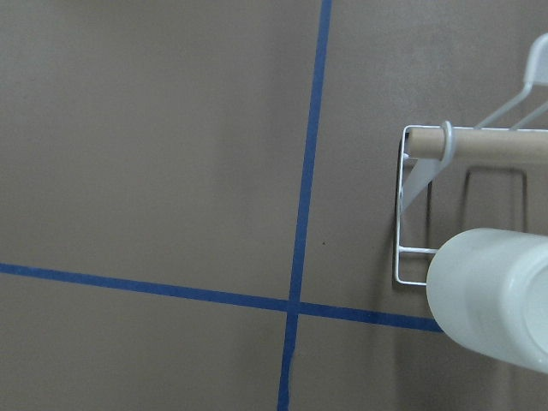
Tell which is farther away: point (339, 254) or point (204, 55). Point (204, 55).
How far is point (79, 110) beyond point (318, 396) as seen from the camera? 9.4 centimetres.
the depth at point (38, 143)? 42.4 centimetres.
What's the camera depth reading for point (390, 102)? 35.4 centimetres.
